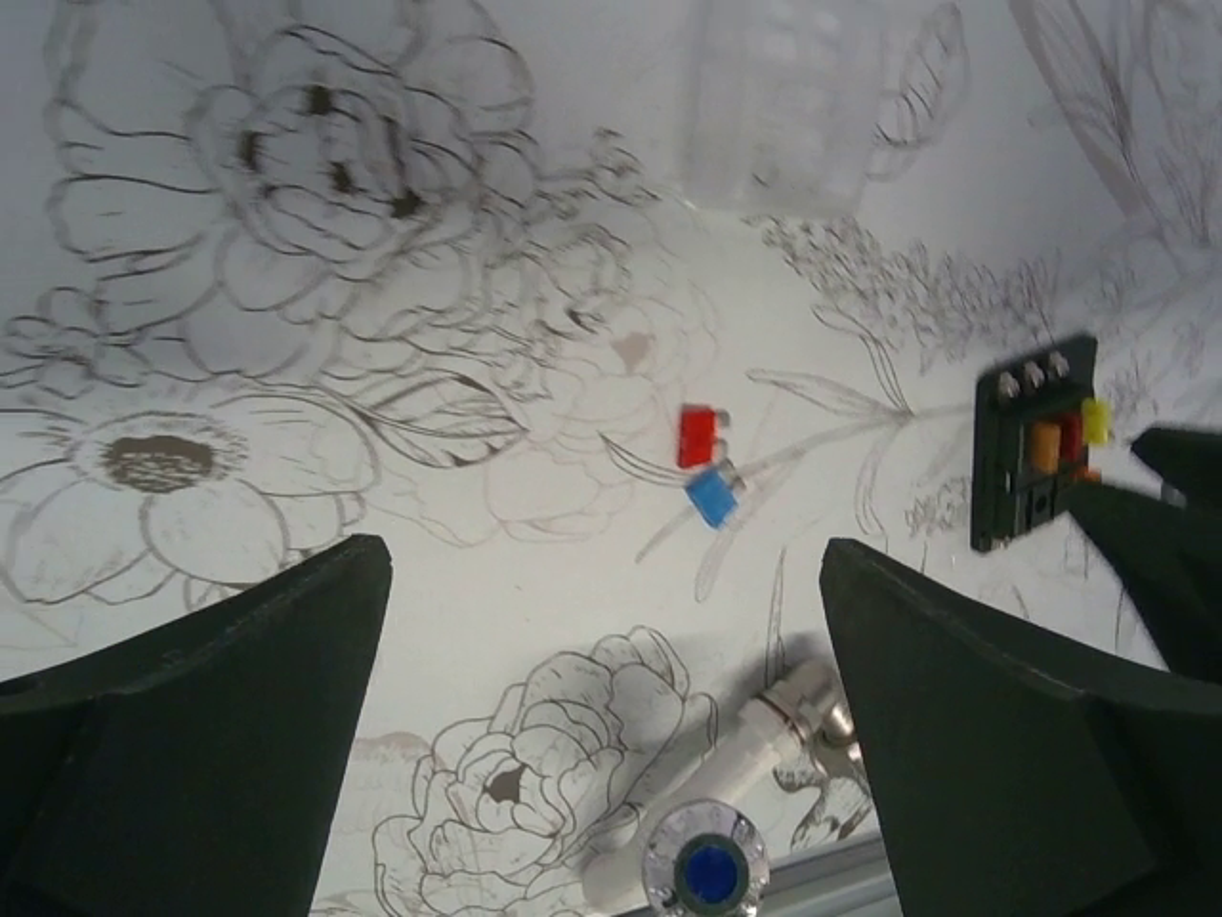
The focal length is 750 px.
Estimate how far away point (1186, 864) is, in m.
0.059
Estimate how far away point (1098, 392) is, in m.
0.343
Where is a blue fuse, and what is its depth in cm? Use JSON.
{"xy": [711, 491], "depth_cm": 25.5}
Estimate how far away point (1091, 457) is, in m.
0.358
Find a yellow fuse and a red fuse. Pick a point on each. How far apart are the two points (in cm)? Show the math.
Yellow fuse: pixel (1096, 411), depth ≈ 30.1 cm
Red fuse: pixel (697, 419), depth ≈ 24.3 cm
Difference in the image plane ≈ 16.9 cm
Depth difference = 30.1 - 24.3 = 5.8 cm
Total distance = sqrt(difference in the image plane^2 + depth difference^2) = sqrt(16.9^2 + 5.8^2) = 17.9 cm
